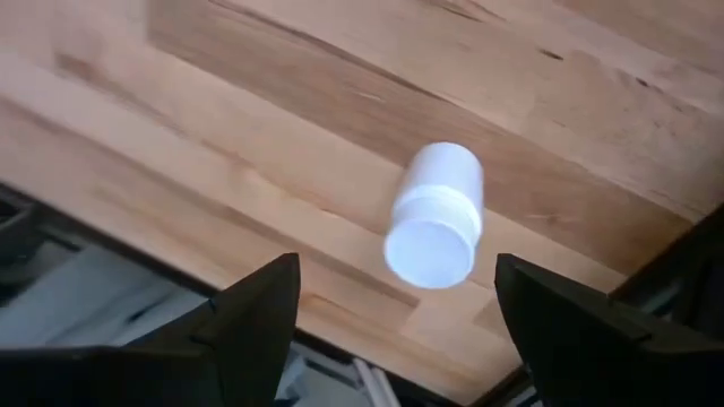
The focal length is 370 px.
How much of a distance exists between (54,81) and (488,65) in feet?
0.95

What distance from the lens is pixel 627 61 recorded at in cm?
14.6

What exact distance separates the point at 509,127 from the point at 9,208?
439 millimetres

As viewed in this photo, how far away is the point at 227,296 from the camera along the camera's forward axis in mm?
76

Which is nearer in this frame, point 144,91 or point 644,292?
point 644,292

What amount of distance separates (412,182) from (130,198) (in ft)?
0.83

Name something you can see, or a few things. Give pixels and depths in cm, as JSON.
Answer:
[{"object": "small white pill bottle", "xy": [436, 215], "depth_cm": 13.7}]

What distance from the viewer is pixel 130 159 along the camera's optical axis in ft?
0.89

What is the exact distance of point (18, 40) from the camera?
0.798 feet

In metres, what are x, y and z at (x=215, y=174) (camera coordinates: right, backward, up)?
(-0.105, -0.251, 0.020)

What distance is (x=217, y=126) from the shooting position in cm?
22.9

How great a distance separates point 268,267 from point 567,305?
7.0 centimetres

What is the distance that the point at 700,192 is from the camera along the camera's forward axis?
0.16 metres

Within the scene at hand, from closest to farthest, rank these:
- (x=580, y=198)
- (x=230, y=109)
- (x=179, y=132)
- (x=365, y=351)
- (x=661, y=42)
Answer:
1. (x=661, y=42)
2. (x=580, y=198)
3. (x=230, y=109)
4. (x=179, y=132)
5. (x=365, y=351)

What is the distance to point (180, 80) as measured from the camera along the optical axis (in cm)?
21.9

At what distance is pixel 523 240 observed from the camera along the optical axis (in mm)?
204

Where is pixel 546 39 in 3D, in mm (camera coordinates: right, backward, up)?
(75, -151, 69)

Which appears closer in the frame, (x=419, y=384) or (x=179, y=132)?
(x=179, y=132)
